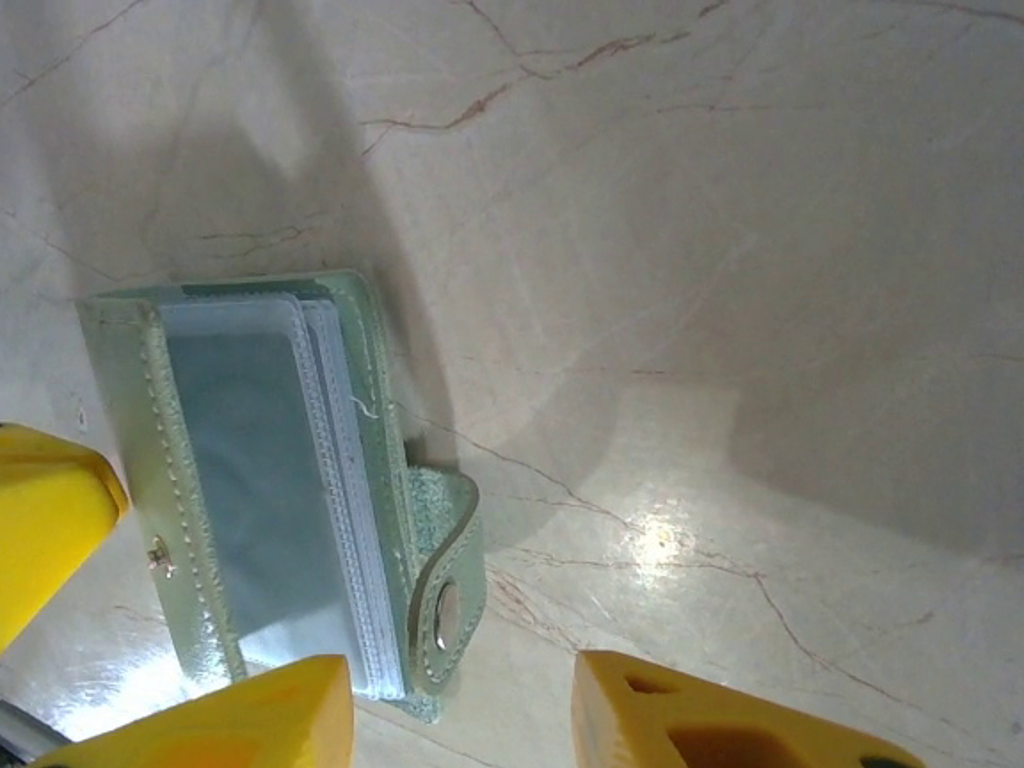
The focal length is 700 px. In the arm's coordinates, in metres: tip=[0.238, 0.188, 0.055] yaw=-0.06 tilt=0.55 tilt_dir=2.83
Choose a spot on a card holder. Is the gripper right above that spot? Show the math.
Card holder: at (411, 560)
Where the gripper would land: (586, 546)
Gap right in the image ≈ -0.028 m
Gap up in the image ≈ -0.003 m
Image right, in the arm's axes = (cos(yaw), sin(yaw)) = (cos(-0.06), sin(-0.06)) = (0.998, -0.060)
Image up, in the arm's axes = (-sin(yaw), cos(yaw)) = (0.060, 0.998)
Move = gap right × image right + gap up × image up = -0.028 × (0.998, -0.060) + (-0.003) × (0.060, 0.998) = (-0.028, -0.001) m
Goal = tip + move = (0.238, 0.188) + (-0.028, -0.001) = (0.210, 0.187) m
Length of the move = √((-0.028)² + (-0.001)²) = 0.028 m
Lined up (within 0.02 m)? 0.028 ≥ 0.02, so no
